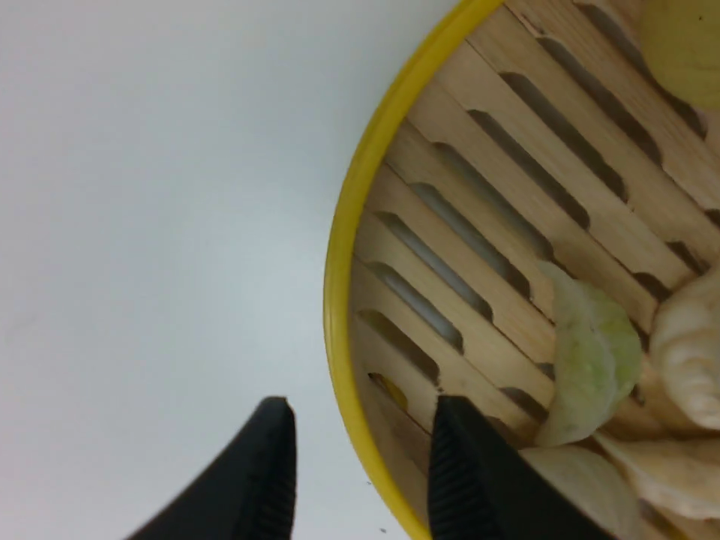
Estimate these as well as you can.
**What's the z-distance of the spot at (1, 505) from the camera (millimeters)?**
Somewhere near 269 mm.

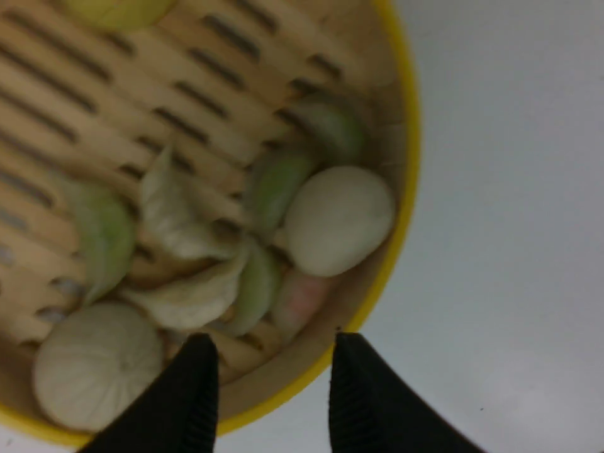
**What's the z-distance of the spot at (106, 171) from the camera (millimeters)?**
Somewhere near 241 mm.

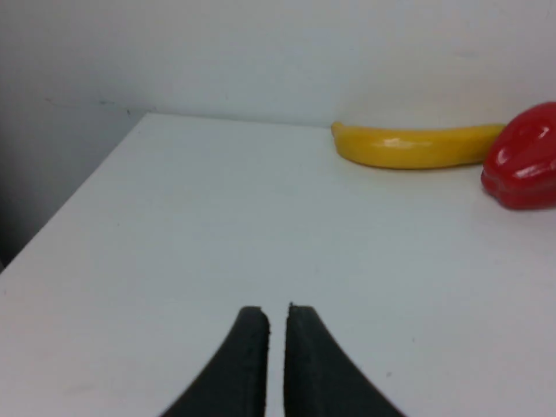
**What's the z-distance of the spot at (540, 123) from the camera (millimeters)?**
Somewhere near 420 mm.

